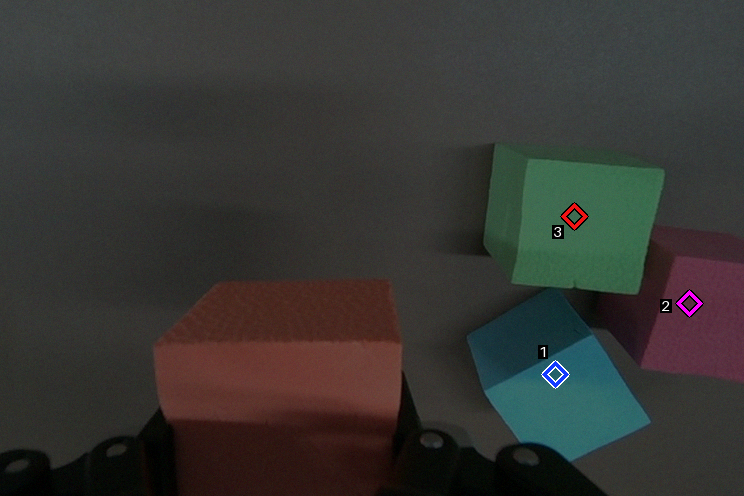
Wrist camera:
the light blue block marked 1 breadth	6.2 centimetres
